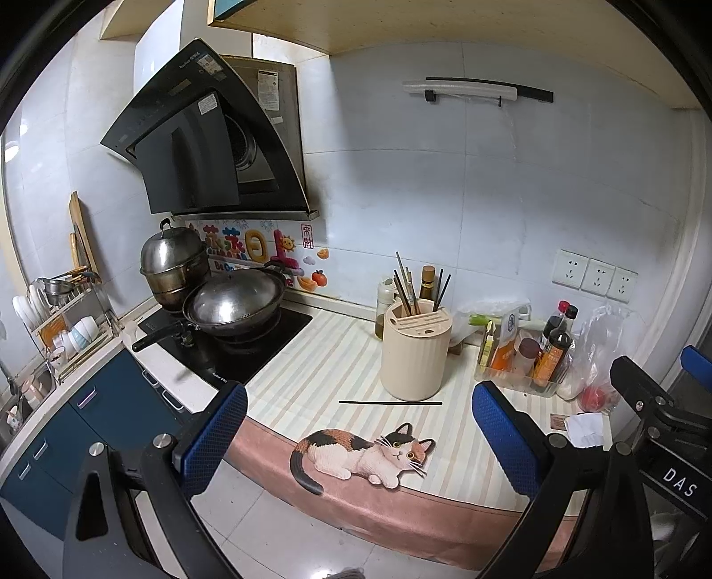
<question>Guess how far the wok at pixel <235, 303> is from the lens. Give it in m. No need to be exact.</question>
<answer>0.73 m</answer>
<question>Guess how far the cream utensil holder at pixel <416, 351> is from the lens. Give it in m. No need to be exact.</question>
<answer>0.52 m</answer>
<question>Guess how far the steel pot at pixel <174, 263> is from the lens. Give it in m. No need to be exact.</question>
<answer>0.81 m</answer>
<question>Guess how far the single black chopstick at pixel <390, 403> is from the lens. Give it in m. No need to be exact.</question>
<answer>0.61 m</answer>
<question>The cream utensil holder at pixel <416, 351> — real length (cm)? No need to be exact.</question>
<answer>24 cm</answer>
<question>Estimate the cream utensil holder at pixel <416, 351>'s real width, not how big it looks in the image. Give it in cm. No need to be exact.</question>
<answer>14 cm</answer>
